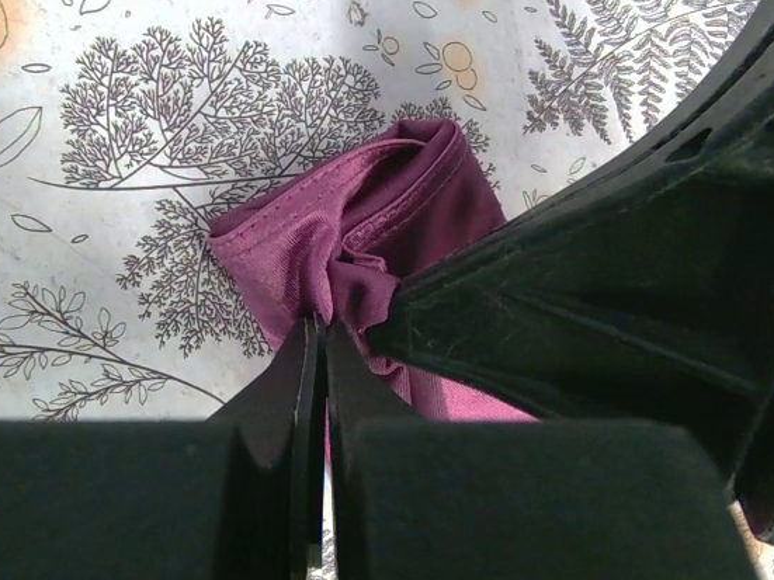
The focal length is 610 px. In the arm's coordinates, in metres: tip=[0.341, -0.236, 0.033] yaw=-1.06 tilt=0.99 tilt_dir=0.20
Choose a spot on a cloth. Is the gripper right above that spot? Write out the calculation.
Cloth: pixel (318, 245)
Where the gripper would land: (291, 321)
Gap right in the image ≈ -0.003 m
Gap up in the image ≈ 0.020 m
Image right, in the arm's axes = (cos(yaw), sin(yaw)) = (cos(-1.06), sin(-1.06)) = (0.489, -0.872)
Image up, in the arm's axes = (-sin(yaw), cos(yaw)) = (0.872, 0.489)
Move = gap right × image right + gap up × image up = -0.003 × (0.489, -0.872) + 0.020 × (0.872, 0.489) = (0.016, 0.012) m
New position = tip + move = (0.341, -0.236) + (0.016, 0.012) = (0.357, -0.224) m
Distance to move = √(0.016² + 0.012²) = 0.02000 m
Lined up (within 0.02 m)? 0.02000 ≥ 0.02, so no
